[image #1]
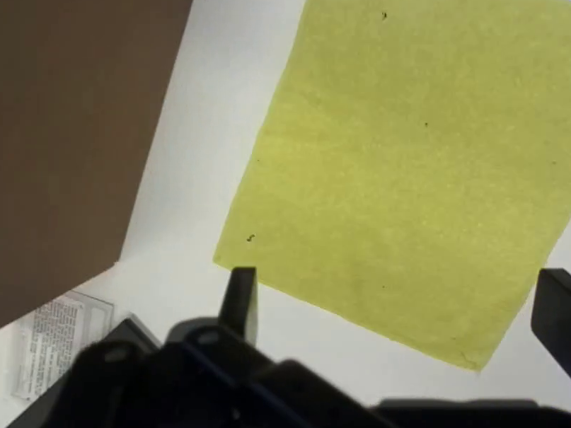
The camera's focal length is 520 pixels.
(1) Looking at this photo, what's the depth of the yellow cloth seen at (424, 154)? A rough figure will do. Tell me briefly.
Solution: Maybe 0.51 m.
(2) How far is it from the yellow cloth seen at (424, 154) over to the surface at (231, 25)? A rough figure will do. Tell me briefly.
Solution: Just about 0.24 m.
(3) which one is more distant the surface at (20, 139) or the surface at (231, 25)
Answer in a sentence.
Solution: My answer is the surface at (231, 25).
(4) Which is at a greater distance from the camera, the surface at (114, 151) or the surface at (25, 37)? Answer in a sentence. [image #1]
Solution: The farther one is the surface at (114, 151).
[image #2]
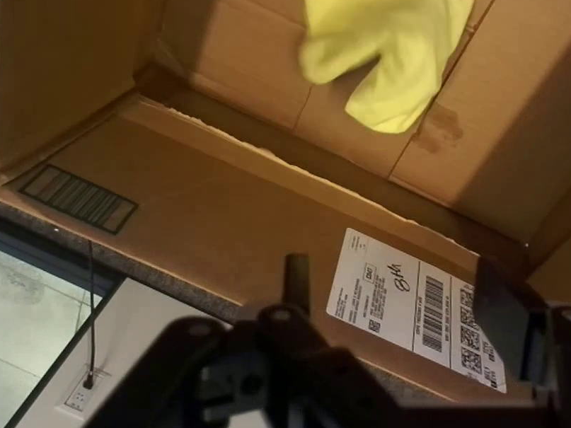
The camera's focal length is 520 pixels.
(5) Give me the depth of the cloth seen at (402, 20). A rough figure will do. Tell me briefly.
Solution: Estimated at 0.45 m.
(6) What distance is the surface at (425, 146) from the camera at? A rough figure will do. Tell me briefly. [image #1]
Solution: About 0.51 m.
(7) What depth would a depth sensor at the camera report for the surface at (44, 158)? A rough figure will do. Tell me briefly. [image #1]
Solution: Depth: 0.41 m.
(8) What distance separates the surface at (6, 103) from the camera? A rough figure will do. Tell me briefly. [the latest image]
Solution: 0.34 m or so.
